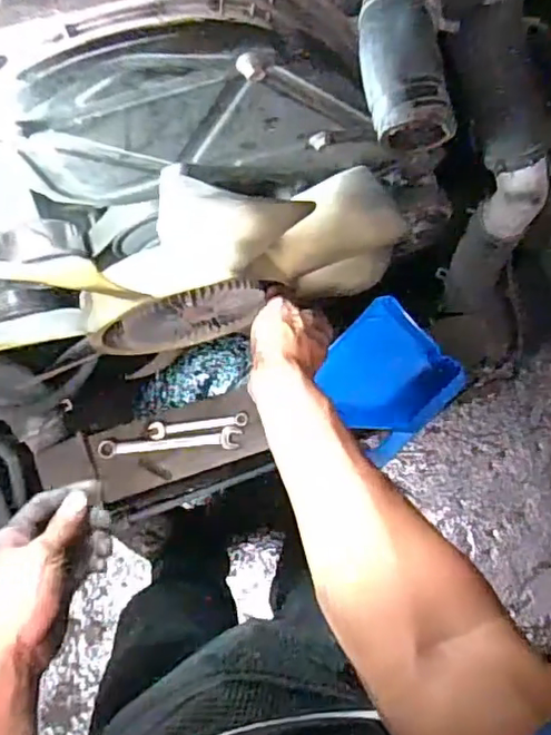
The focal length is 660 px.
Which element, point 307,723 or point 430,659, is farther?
point 307,723

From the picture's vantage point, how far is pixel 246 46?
39.9 centimetres

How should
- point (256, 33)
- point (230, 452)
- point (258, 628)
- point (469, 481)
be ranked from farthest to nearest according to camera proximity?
point (469, 481) > point (230, 452) > point (258, 628) > point (256, 33)

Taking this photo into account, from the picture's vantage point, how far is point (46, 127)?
41.6 centimetres

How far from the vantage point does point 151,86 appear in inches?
15.91

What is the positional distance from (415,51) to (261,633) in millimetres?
405

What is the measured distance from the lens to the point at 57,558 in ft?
1.659

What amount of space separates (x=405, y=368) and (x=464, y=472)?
24.73 inches

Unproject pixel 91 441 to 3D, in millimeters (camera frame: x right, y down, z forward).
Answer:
(-233, 95, 876)

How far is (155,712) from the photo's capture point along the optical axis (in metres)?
0.449

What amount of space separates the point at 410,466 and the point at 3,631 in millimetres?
1009

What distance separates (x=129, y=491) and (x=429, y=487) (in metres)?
0.703

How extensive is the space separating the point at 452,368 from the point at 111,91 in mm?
535

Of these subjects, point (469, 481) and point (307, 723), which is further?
point (469, 481)

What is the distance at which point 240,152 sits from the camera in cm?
51.4

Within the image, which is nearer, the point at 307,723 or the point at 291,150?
the point at 307,723

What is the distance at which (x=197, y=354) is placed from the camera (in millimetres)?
875

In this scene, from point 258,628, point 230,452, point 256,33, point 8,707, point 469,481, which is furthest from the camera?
point 469,481

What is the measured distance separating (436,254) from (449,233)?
36 millimetres

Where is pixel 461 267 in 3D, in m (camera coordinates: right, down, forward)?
(0.260, -0.139, 0.889)

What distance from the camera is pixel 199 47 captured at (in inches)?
15.19

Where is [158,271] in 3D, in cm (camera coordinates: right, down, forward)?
(-9.3, -7.8, 54.0)

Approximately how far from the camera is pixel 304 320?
569 millimetres
